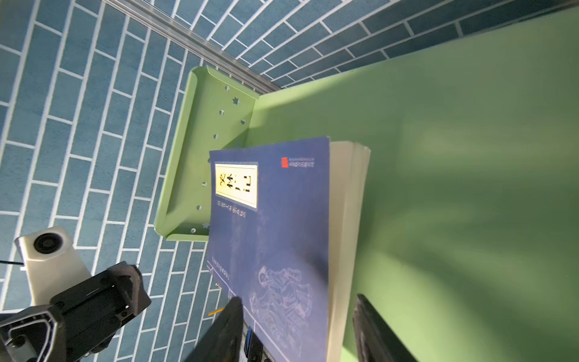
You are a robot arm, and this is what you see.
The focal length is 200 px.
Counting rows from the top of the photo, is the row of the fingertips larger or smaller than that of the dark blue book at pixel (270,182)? larger
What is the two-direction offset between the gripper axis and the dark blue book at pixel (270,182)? left by 13 mm, up by 32 mm
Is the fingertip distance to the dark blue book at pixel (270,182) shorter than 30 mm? no
